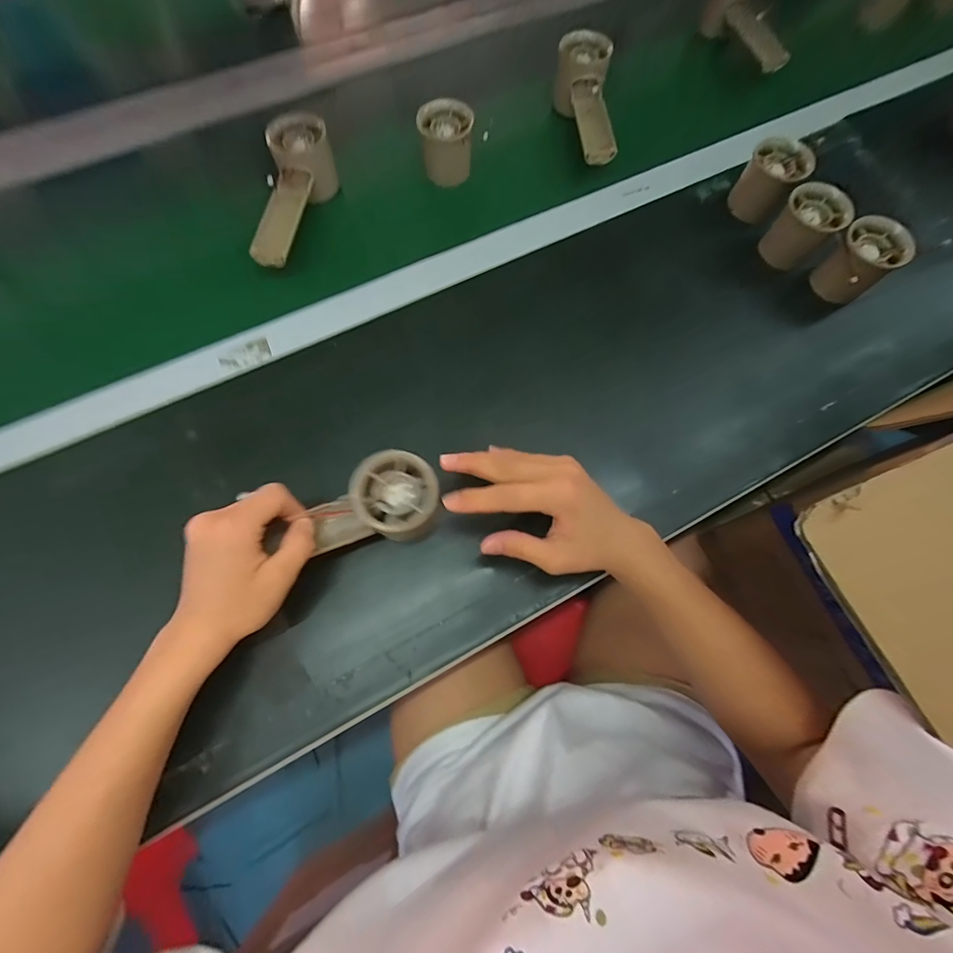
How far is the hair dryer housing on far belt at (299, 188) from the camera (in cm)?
42.2
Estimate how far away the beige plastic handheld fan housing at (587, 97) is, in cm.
47.4
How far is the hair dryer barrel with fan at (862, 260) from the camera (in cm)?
40.7
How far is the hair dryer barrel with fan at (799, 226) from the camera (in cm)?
41.4
